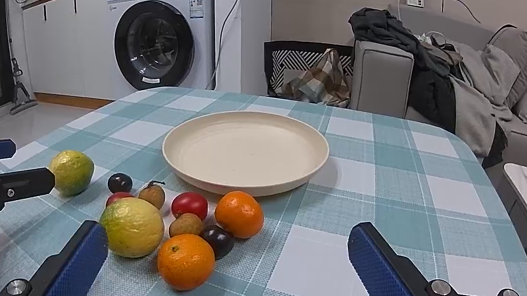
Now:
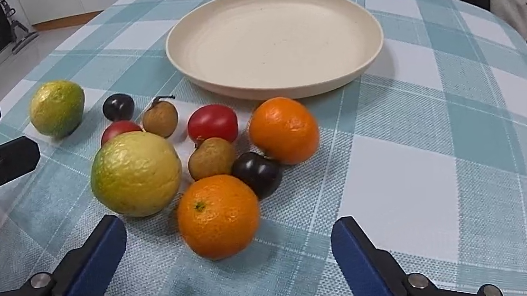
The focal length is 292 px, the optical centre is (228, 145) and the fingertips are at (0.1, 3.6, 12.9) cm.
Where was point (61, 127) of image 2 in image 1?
[73, 187]
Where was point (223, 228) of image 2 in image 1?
[188, 263]
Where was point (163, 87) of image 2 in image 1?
[155, 176]
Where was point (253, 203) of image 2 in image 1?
[211, 254]
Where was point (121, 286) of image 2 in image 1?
out of view
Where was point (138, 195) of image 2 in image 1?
[133, 238]
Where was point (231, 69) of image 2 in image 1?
[210, 169]
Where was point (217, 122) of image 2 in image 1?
[193, 204]
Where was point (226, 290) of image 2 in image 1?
out of view
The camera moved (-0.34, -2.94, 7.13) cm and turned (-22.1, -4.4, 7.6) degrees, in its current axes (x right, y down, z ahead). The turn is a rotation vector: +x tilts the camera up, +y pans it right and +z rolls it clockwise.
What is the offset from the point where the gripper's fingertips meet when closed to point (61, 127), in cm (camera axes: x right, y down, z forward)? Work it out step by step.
Same point in image 1: (73, 187)
Lens distortion: large, but it mostly cancels out here
With the camera's turn undone = (73, 187) rotated by (22.1, 4.4, -7.6) degrees = (99, 92)
Disparity in x = 99 − 61 = 38 px
Pixels from centre = 99 − 228 = -129 px
Depth = (focal length × move right − pixels from centre × move ahead) ÷ disparity = (292 × (-0.34) − (-129) × 7.13) ÷ 38 = (-99.28 − (-919.77)) ÷ 38 = 820.49 ÷ 38 = 21.6 cm
Right of the camera ≈ -14.0 cm
Down from the camera ≈ -1.5 cm
Offset = (right, down, depth) − fingertips = (-14.0, -1.5, 21.6) − (0.1, 3.6, 12.9) = (-14.1, -5.1, 8.7) cm
Would the fingertips close on that exact spot? no
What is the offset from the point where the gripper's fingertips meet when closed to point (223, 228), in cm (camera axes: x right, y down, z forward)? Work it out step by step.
Same point in image 1: (188, 263)
Lens distortion: too large to triangulate
Depth ≈ 12.0 cm
Right of the camera = (x − centre x) × depth ÷ focal length = (223 − 228) × 12.0 ÷ 292 = -0.2 cm
Down from the camera = (y − centre y) × depth ÷ focal length = (228 − 145) × 12.0 ÷ 292 = 3.4 cm
Offset = (right, down, depth) − fingertips = (-0.2, 3.4, 12.0) − (0.1, 3.6, 12.9) = (-0.3, -0.2, -0.9) cm
Would the fingertips close on that exact spot? yes
